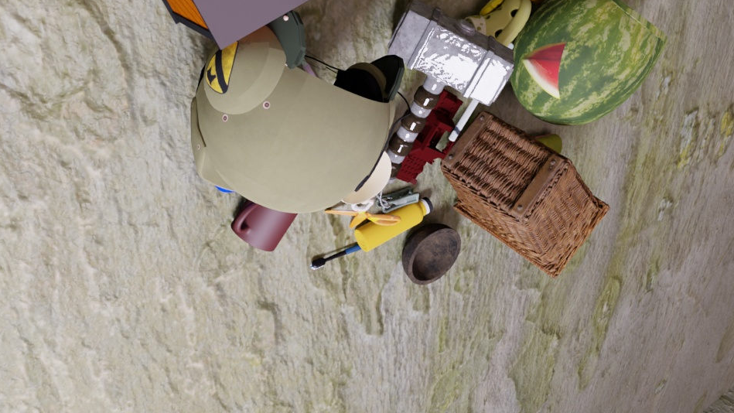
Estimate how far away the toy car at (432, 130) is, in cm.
117.1
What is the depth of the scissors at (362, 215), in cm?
114.5
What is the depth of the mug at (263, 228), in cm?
101.2
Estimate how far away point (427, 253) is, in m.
1.279
